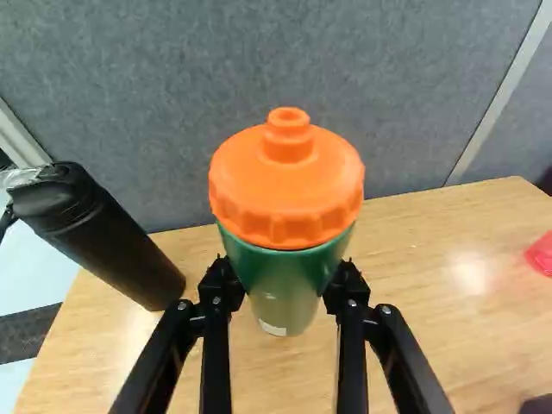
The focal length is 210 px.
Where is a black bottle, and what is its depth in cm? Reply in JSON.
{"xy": [70, 211], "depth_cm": 18.4}
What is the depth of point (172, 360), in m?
0.099
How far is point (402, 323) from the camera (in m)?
0.113
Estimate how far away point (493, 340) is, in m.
0.279
